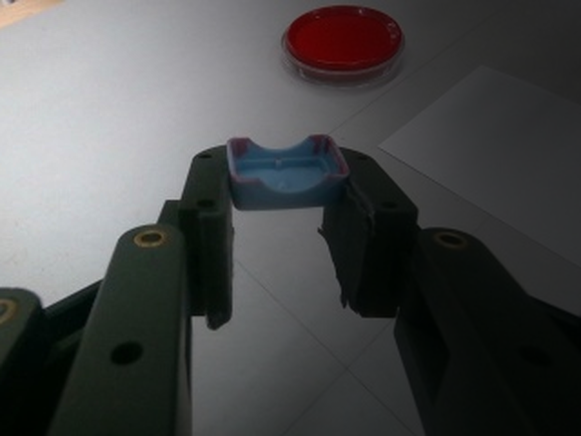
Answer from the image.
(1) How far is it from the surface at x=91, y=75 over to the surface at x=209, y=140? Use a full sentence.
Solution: From the surface at x=91, y=75 to the surface at x=209, y=140 it is 11.9 cm.
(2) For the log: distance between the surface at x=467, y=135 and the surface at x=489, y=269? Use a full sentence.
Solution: A string stretched from the surface at x=467, y=135 to the surface at x=489, y=269 would measure 17.7 cm.
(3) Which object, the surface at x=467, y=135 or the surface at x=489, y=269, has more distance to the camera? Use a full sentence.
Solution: Comparing how far the surface at x=467, y=135 and the surface at x=489, y=269 are from the camera, the farther is the surface at x=467, y=135.
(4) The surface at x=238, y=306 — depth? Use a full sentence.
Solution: From the lens, the surface at x=238, y=306 is about 16.4 cm away.
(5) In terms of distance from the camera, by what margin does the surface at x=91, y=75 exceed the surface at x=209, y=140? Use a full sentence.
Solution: The surface at x=91, y=75 is farther from the camera than the surface at x=209, y=140 by 4.3 cm.
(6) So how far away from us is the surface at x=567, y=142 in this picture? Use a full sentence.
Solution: The distance from the camera to the surface at x=567, y=142 is 22.1 cm.
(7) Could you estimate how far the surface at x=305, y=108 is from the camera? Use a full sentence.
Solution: Relative to the camera, the surface at x=305, y=108 sits at a depth of 24.2 cm.
